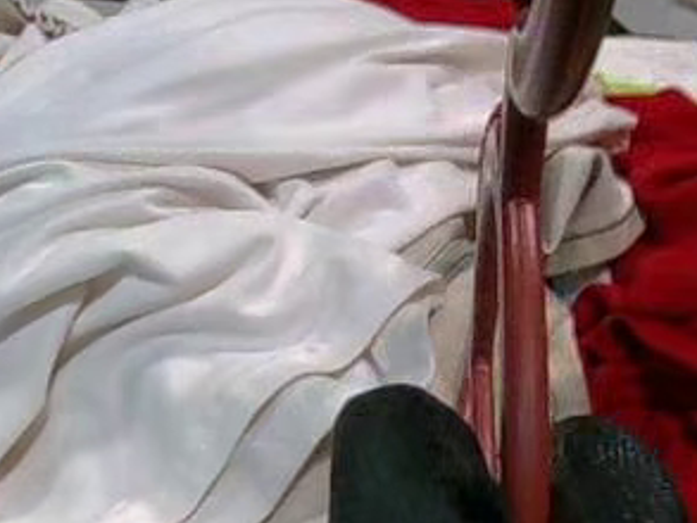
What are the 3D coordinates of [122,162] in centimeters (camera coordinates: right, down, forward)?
(-6.1, -2.6, 27.5)

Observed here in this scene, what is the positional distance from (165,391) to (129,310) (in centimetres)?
2.4

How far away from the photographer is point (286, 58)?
0.326 m

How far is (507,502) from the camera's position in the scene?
0.246ft

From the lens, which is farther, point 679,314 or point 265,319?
point 679,314

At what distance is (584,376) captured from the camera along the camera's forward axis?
296 millimetres

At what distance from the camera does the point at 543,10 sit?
0.253 ft

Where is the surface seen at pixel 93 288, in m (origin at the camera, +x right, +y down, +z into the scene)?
(-0.064, 0.008, 0.251)

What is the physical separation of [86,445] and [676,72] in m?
0.531

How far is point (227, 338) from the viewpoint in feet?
0.794

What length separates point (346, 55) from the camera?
337 mm

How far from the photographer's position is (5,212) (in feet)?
0.859

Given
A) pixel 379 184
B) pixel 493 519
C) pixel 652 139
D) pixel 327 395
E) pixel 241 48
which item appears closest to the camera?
pixel 493 519

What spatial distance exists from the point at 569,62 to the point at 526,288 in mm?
21

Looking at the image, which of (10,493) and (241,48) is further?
(241,48)

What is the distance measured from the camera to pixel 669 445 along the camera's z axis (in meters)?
0.292

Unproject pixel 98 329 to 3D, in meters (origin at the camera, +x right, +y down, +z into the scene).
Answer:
(-0.063, 0.018, 0.249)

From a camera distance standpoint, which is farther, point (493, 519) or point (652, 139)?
point (652, 139)

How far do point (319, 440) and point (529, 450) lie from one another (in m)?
0.140

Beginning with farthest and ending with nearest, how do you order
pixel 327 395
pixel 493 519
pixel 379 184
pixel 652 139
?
pixel 652 139, pixel 379 184, pixel 327 395, pixel 493 519

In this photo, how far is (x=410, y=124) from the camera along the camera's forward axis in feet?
1.032

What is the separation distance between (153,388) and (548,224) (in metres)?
0.164

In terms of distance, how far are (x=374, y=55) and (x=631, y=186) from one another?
109 mm
